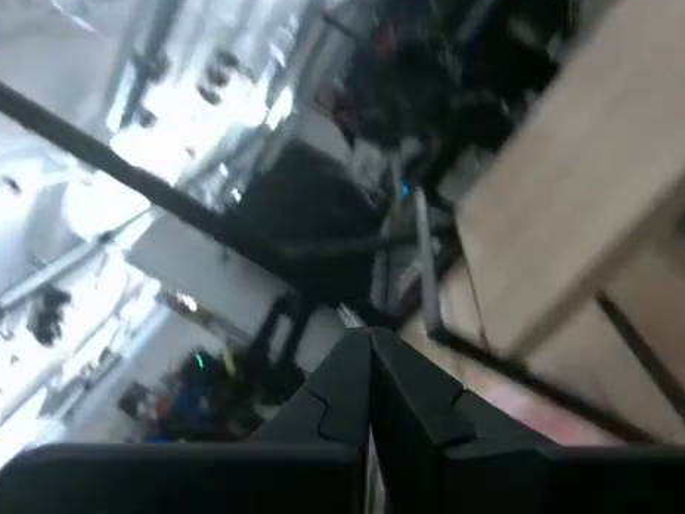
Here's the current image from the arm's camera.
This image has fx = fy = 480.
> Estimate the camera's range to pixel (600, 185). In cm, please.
Around 21.4 cm
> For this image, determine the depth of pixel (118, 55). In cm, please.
Around 319.0 cm
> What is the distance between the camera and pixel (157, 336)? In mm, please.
Around 3972 mm
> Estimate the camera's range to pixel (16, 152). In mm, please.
Around 3010 mm
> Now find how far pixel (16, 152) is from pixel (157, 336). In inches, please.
Around 68.5 in
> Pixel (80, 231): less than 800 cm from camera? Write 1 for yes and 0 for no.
1
